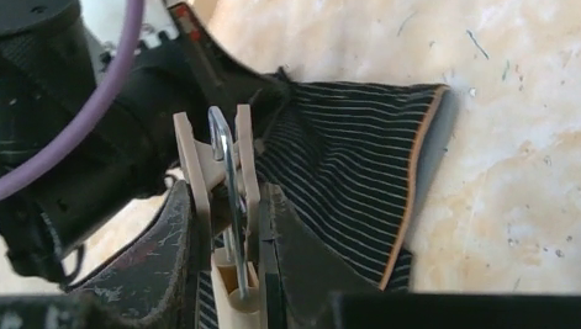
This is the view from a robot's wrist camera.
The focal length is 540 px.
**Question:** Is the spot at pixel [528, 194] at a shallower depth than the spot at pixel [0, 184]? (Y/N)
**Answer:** N

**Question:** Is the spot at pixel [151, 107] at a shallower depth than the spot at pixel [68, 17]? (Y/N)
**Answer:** N

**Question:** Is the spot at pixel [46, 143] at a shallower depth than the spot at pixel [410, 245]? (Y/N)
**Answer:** Y

